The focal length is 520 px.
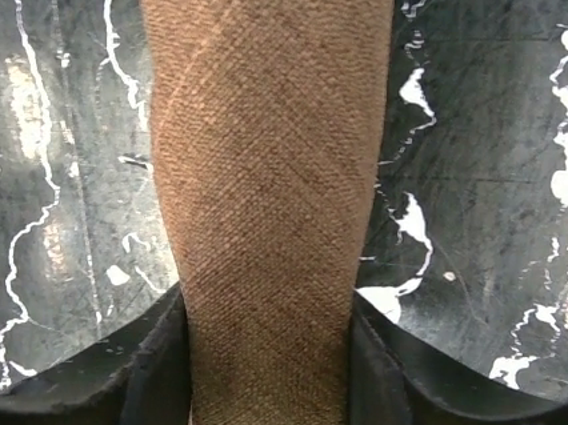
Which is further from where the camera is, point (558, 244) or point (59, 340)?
point (59, 340)

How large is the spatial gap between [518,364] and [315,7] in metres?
0.12

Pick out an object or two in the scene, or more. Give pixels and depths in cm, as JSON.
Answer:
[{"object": "napkin", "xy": [267, 131], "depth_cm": 9.5}]

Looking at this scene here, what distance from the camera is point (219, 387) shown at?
11.6 centimetres

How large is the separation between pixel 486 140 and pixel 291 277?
6.2cm

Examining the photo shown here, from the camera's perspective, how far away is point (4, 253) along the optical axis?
165 millimetres

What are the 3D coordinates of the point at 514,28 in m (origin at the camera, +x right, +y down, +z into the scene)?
(0.051, -0.041, 0.119)

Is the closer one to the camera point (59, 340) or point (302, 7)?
point (302, 7)

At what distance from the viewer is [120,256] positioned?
159mm

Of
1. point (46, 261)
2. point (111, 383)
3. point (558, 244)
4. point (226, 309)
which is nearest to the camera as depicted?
point (111, 383)

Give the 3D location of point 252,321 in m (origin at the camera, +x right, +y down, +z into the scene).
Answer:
(-0.007, 0.023, 0.108)

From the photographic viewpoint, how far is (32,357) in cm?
18.1

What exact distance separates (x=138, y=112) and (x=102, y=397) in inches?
3.54

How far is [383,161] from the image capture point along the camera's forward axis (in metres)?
0.14

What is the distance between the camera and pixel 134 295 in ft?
0.54

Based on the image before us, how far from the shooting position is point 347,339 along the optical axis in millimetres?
120

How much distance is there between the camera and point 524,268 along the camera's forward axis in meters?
0.14

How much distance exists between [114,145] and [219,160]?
2.36 inches
